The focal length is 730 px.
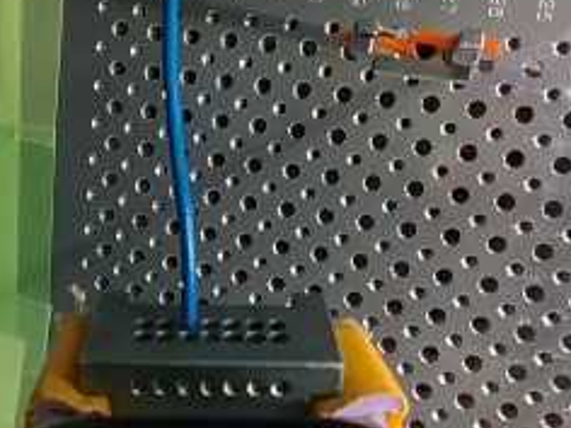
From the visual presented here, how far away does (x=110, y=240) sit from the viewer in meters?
0.40

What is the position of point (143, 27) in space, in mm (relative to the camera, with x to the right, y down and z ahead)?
(-73, -96, 374)

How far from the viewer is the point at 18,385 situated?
0.43 m

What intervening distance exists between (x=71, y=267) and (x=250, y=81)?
0.490ft

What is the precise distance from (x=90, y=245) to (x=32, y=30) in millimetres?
122

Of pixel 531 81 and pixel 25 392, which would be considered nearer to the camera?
pixel 531 81

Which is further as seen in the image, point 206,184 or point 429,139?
point 206,184

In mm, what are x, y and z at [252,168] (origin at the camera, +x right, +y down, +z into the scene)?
(-17, -24, 378)

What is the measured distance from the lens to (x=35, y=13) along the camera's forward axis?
0.39 m

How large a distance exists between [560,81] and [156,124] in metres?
0.19

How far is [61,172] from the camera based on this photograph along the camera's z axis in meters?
0.40

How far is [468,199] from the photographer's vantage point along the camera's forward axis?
14.14 inches

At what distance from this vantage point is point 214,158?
0.38m

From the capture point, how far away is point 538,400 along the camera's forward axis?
1.201 ft

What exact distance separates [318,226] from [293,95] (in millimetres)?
66

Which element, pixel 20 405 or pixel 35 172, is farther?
pixel 20 405

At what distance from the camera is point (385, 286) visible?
37.0 cm

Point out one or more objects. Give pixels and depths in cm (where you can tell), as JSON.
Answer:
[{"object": "connector", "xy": [211, 349]}, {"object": "perforated tabletop", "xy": [533, 226], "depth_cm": 35.1}]
